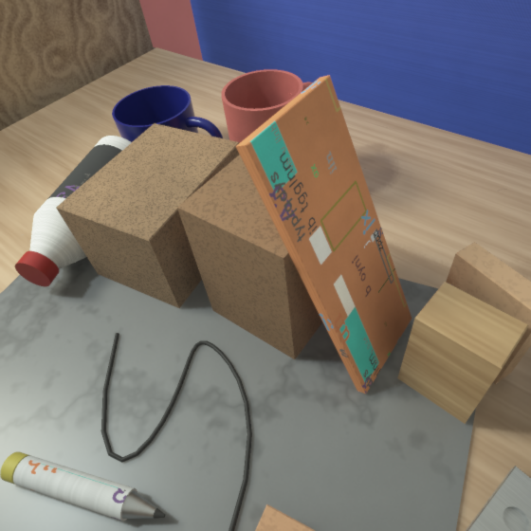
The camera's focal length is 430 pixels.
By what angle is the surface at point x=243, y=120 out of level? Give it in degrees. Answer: 90
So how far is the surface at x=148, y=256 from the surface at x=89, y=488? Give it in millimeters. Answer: 148
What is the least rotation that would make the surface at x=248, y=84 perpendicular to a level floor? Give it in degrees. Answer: 0
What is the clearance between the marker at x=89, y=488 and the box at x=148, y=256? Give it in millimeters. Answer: 131
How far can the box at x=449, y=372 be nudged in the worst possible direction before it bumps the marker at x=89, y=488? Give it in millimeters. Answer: 166
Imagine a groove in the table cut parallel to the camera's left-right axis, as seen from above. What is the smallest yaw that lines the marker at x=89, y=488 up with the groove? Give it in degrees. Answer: 16
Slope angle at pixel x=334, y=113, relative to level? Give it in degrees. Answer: 67
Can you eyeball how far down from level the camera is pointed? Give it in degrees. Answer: 49
